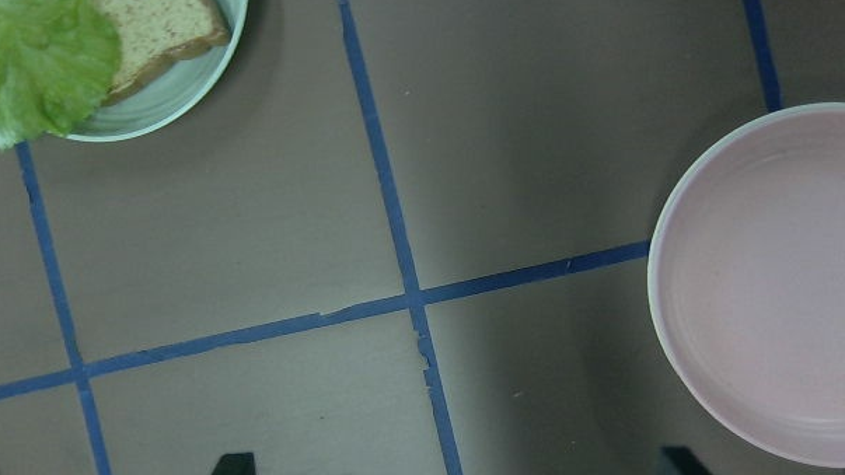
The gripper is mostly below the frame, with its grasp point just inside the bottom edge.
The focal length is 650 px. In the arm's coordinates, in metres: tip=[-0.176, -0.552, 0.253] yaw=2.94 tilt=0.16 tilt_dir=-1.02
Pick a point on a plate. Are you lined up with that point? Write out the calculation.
Plate: at (747, 255)
Going straight down, the gripper lands at: (467, 319)
Offset right in the image ≈ 0.169 m
Offset up in the image ≈ 0.040 m
Image right, in the arm's axes = (cos(yaw), sin(yaw)) = (cos(2.94), sin(2.94)) = (-0.980, 0.200)
Image up, in the arm's axes = (-sin(yaw), cos(yaw)) = (-0.200, -0.980)
Move = offset right · image right + offset up · image up = 0.169 · (-0.980, 0.200) + 0.040 · (-0.200, -0.980) = (-0.174, -0.005) m
Goal = tip + move = (-0.176, -0.552) + (-0.174, -0.005) = (-0.350, -0.557) m
Distance to move = √((-0.174)² + (-0.005)²) = 0.174 m
Lined up (within 0.02 m)? 0.174 ≥ 0.02, so no
